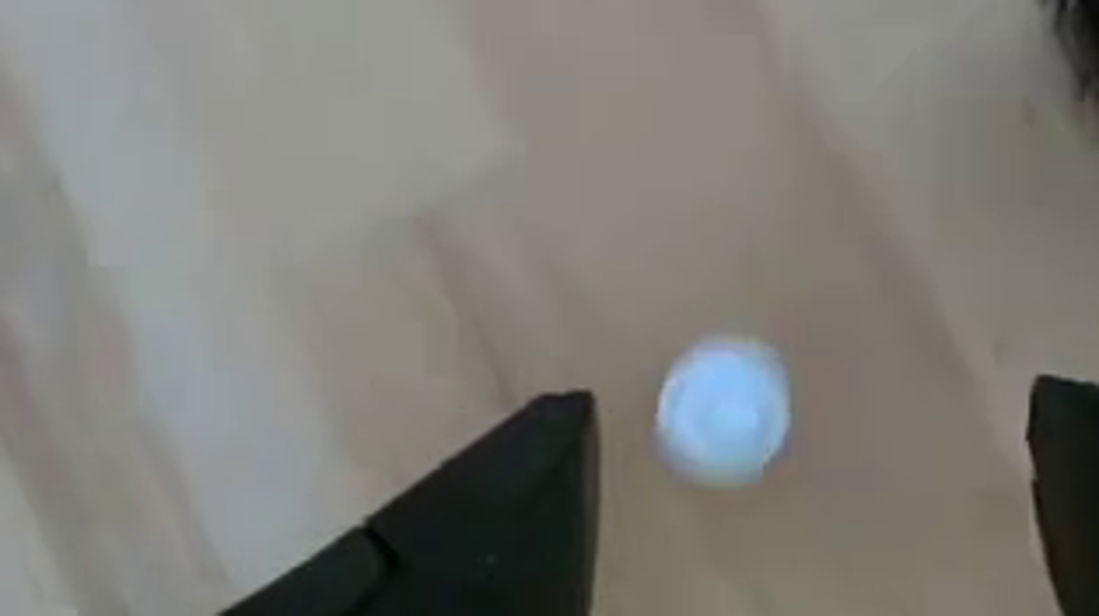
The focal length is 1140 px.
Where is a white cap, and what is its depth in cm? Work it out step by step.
Location: (729, 411)
Edge pixels: (659, 411), (789, 411)
Size in pixels = 789 - 659 = 130 px
Real size ~ 1.6 cm
Depth = focal length * real size / size in pixels = 1140 * 1.6 / 130 = 14.0 cm
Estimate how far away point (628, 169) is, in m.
0.19
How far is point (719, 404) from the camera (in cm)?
13.8
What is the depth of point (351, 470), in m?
0.18
